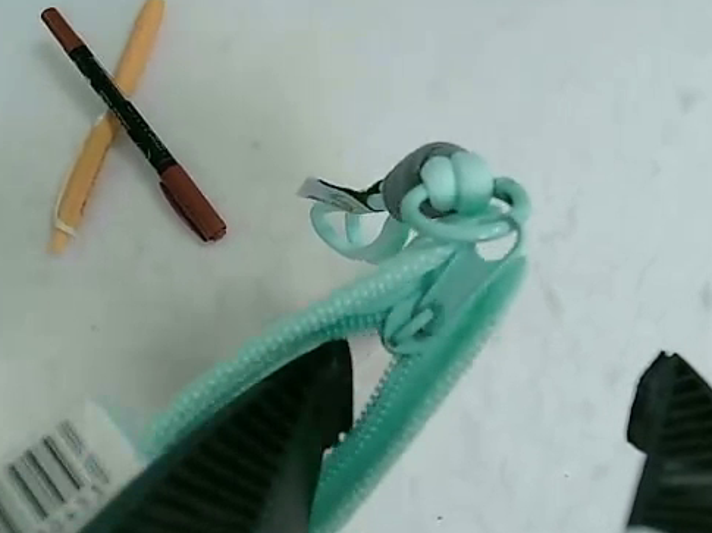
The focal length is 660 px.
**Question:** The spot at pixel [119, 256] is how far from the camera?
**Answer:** 332 millimeters, roughly.

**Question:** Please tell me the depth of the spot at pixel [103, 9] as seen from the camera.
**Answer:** Close to 352 millimeters.

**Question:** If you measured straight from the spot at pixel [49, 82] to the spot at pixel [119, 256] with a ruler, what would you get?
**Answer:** Around 99 millimeters.

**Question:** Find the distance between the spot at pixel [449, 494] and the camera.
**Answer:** 303 millimeters from the camera.

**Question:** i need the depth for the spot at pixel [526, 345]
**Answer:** The camera is 309 millimeters from the spot at pixel [526, 345].

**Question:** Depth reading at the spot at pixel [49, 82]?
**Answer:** Somewhere near 349 millimeters.

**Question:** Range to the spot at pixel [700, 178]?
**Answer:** Roughly 313 millimeters.

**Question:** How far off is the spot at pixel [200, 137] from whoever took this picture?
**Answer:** Close to 338 millimeters.

